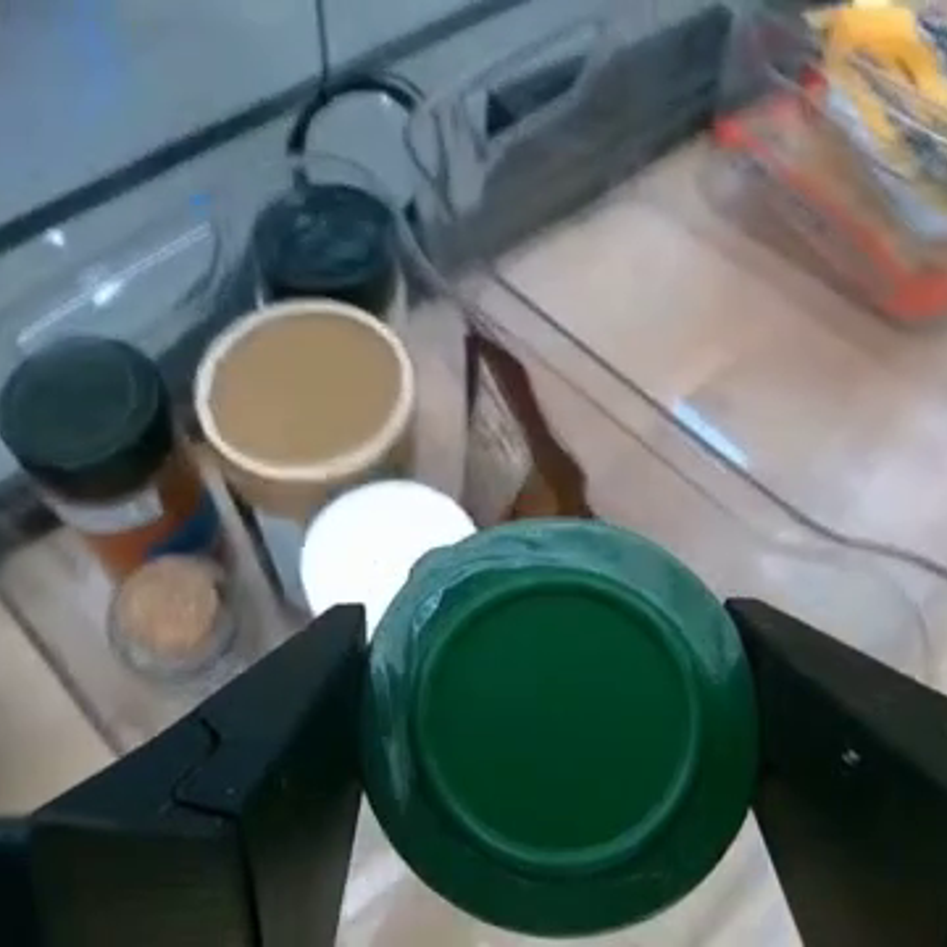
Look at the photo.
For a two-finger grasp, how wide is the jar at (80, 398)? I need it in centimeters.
approx. 3.7 cm

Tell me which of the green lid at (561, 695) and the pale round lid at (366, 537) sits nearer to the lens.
the green lid

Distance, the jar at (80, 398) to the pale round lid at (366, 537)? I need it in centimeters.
approx. 8.6 cm

